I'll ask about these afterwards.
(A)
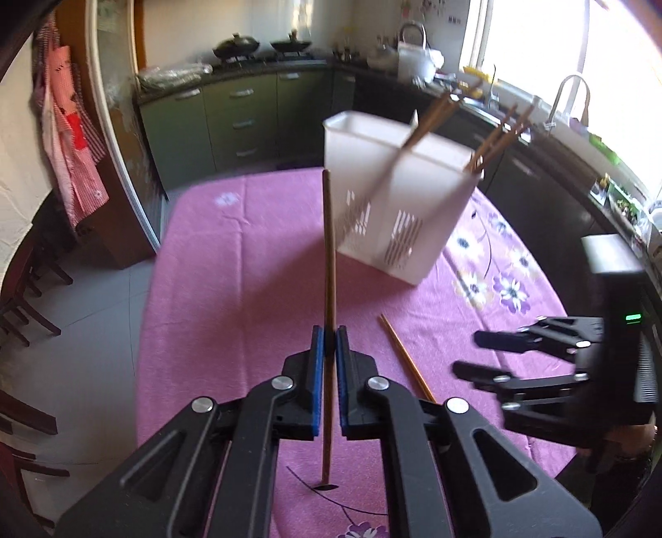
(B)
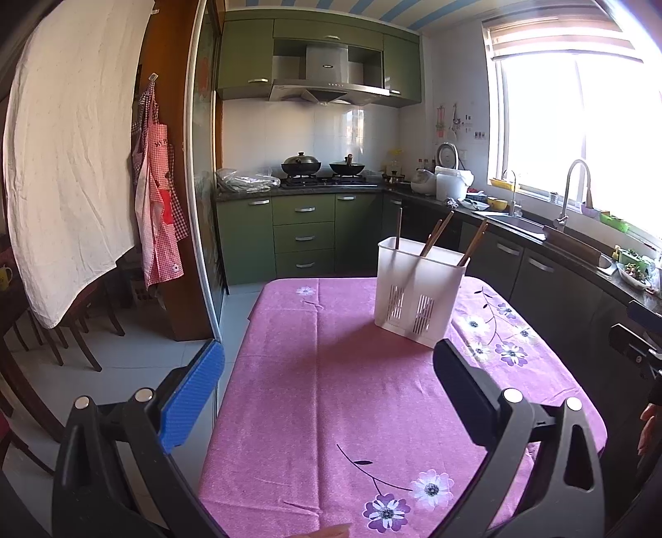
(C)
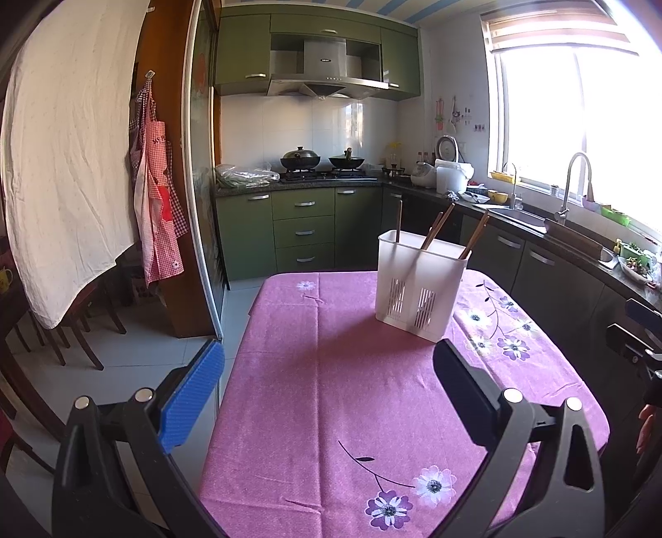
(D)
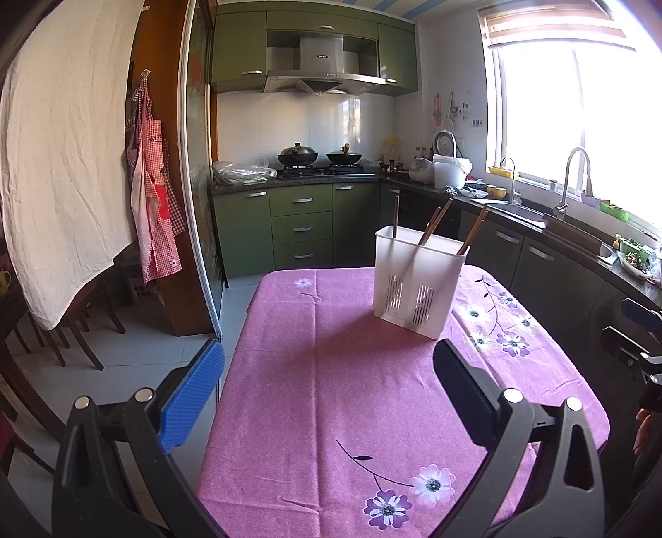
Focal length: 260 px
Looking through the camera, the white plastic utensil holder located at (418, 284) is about 37.4 centimetres away.
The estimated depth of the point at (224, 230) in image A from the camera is 33.7 centimetres.
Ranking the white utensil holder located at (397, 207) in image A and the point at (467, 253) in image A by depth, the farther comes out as the point at (467, 253) in image A.
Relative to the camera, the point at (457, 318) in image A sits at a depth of 26.9 centimetres.
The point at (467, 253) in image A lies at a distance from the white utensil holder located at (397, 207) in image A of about 18.3 centimetres.
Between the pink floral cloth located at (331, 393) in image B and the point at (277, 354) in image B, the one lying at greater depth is the point at (277, 354) in image B.
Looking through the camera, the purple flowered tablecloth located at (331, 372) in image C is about 35.3 centimetres away.
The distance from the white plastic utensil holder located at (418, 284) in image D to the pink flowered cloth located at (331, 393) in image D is 20.6 centimetres.
